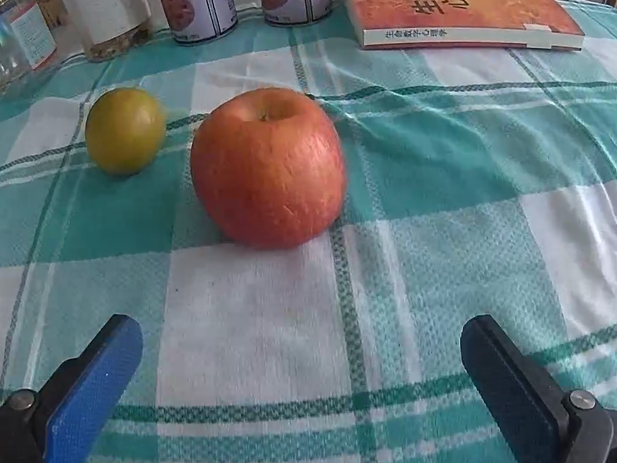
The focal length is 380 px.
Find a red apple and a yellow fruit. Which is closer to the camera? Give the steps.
Red apple: at (268, 164), depth ≈ 13.6 cm
Yellow fruit: at (124, 128), depth ≈ 18.5 cm
Depths: 13.6 < 18.5
Closer: red apple
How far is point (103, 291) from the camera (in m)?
0.163
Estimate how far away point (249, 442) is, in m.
0.118
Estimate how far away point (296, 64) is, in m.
0.258
